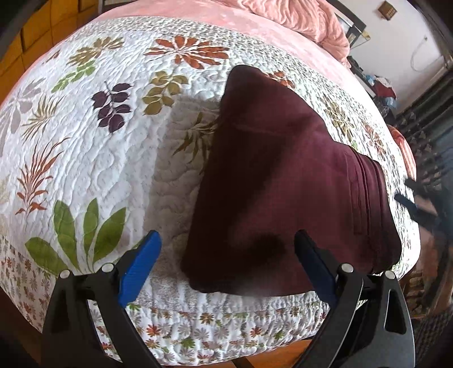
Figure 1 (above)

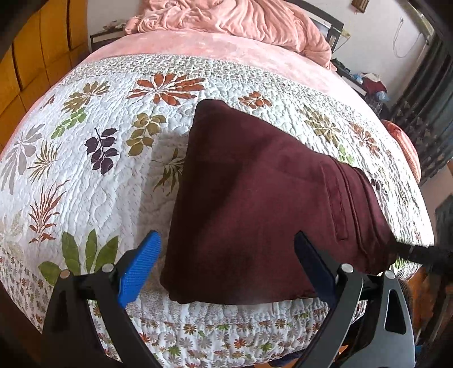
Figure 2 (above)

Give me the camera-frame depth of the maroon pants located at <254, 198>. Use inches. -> 6.1 in
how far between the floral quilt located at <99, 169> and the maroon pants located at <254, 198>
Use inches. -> 8.1 in
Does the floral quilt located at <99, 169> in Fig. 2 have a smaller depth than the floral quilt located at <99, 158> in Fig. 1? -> no
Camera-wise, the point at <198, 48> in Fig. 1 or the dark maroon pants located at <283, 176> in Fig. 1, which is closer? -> the dark maroon pants located at <283, 176> in Fig. 1
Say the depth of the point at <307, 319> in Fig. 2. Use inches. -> 5.8 in
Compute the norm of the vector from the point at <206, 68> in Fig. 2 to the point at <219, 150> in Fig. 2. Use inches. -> 14.6 in
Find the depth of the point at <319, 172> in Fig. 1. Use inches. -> 5.8 in
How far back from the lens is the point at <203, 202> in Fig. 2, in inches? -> 5.8 in
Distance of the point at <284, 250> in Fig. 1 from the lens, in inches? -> 4.7 in
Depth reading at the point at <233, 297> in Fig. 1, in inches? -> 5.5 in
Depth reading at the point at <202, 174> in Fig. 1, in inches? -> 7.0 in
